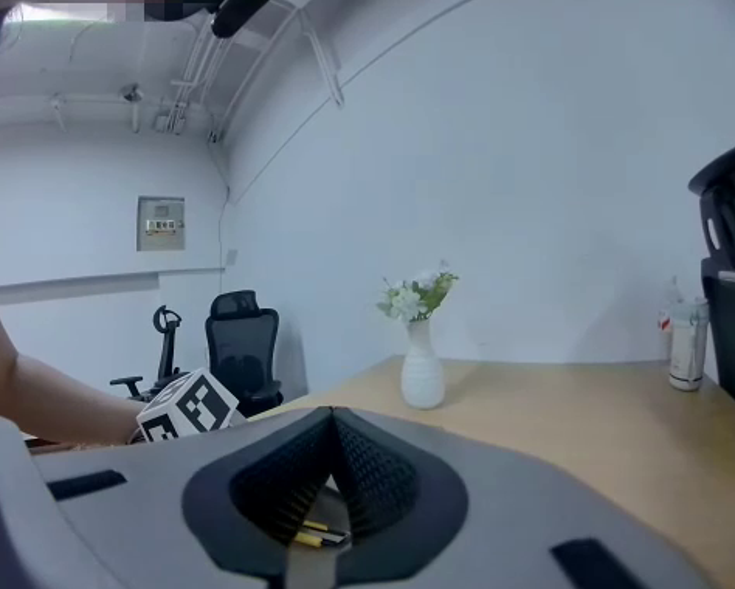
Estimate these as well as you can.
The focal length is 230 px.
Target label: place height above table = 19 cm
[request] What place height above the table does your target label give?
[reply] The label gives a place height of 19 cm above the table.
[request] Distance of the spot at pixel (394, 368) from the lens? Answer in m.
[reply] 0.82m or so.
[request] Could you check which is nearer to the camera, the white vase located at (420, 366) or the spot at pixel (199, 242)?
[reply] The white vase located at (420, 366) is nearer.
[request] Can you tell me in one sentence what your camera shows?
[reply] My camera shows a room with a wooden table, some decor and bottles on it, office chairs, and part of a gripper in the foreground.
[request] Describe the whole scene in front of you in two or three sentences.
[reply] I see a pale-walled room with a light wooden table holding flowers and a couple of bottles by the wall. On the left, someone's arm is beside a cube with black-and-white marker patterns, and a black office chair stands further back. A grey and black gripper fills the bottom of the view.
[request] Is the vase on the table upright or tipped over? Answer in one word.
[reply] Upright
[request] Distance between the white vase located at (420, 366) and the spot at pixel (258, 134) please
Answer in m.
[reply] The distance is about 2.18m.
